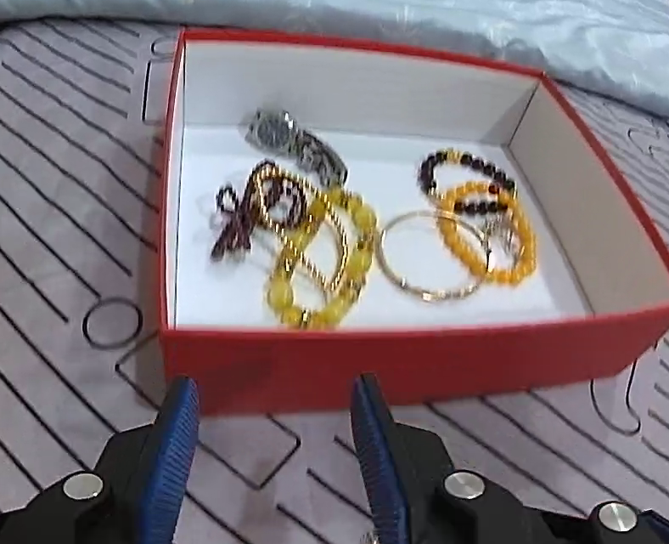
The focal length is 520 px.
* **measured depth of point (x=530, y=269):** 276 mm
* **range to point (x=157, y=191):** 256 mm
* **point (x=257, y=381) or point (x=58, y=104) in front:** point (x=257, y=381)
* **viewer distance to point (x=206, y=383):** 170 mm
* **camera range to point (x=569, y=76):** 432 mm
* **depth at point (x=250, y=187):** 247 mm
